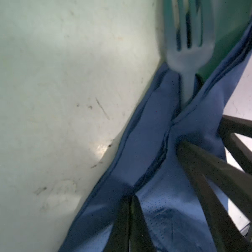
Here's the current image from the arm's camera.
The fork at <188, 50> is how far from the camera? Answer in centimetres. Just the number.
7.3
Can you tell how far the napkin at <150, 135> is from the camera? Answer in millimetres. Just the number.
89
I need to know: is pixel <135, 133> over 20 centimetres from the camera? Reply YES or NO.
NO.
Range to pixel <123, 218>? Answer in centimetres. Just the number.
7.4
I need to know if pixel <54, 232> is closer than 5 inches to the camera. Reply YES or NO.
YES.
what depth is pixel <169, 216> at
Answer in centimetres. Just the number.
11.7
